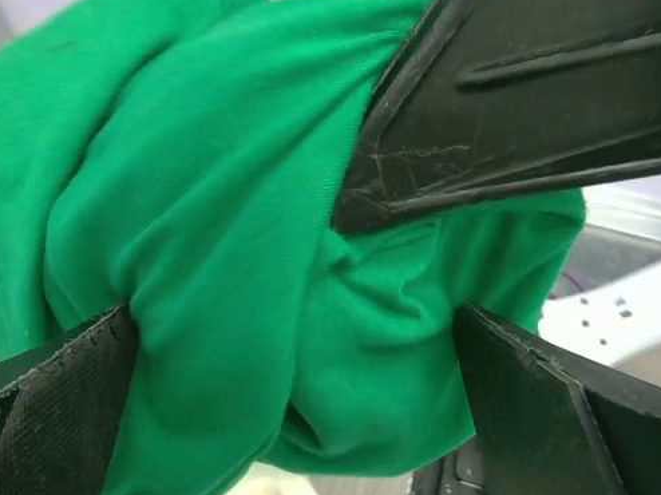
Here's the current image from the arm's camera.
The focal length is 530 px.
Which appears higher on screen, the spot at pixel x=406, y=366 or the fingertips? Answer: The fingertips.
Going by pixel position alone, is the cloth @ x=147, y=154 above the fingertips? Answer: Yes.
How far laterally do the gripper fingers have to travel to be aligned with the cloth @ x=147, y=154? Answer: Left: 3.1 cm.
